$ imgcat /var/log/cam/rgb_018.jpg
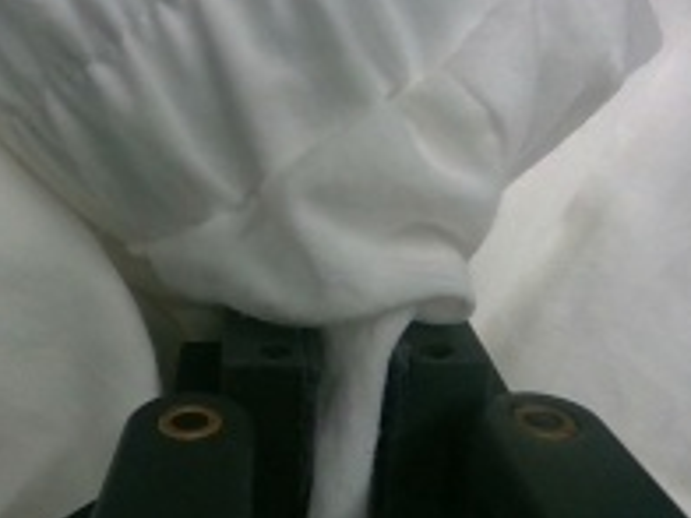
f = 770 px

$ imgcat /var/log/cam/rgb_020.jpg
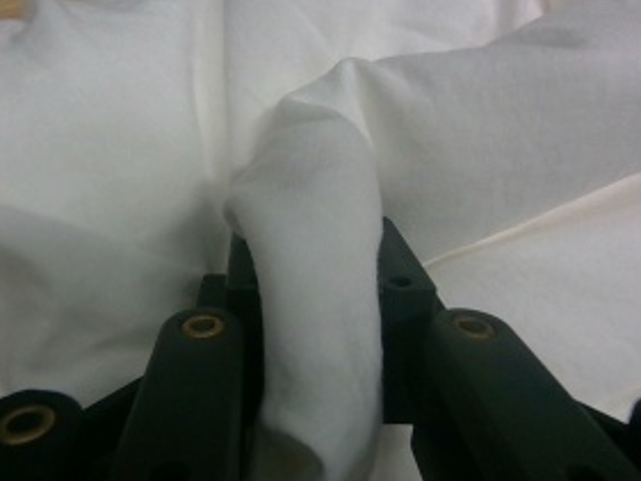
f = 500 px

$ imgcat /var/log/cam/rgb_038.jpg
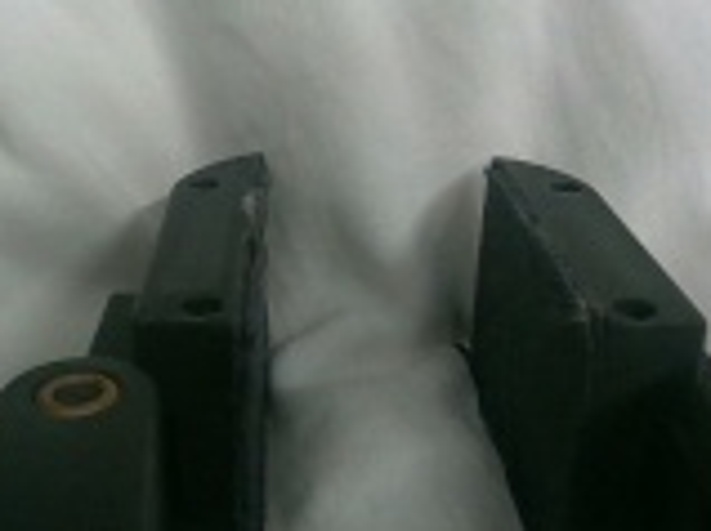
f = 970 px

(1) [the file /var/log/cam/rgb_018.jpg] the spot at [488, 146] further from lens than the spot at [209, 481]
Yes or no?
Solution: Yes
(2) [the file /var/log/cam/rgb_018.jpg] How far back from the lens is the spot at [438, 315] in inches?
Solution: 3.8 inches
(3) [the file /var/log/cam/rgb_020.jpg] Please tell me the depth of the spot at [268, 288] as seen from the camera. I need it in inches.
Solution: 3.0 inches
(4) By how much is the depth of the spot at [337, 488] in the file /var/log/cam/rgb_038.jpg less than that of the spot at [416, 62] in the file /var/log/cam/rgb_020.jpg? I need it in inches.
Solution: 1.5 inches
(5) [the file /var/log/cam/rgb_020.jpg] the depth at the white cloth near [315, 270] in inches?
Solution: 3.0 inches
